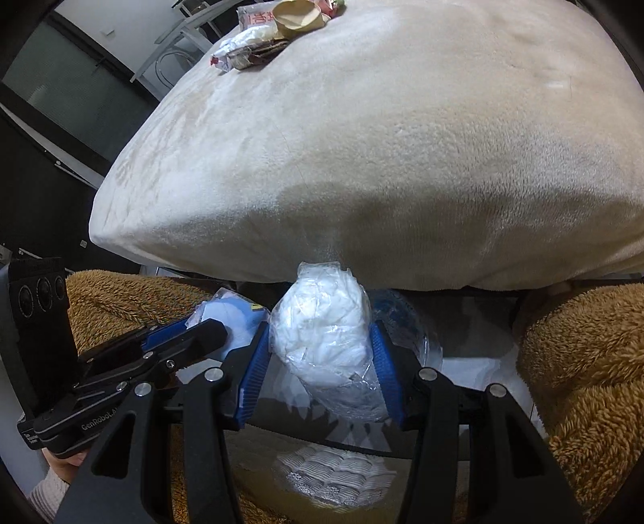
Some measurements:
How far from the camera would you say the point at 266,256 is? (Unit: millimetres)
236 mm

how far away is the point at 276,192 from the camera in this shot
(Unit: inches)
6 in

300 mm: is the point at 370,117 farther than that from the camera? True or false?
false

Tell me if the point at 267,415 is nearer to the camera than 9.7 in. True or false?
false

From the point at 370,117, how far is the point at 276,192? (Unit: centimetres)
8 cm

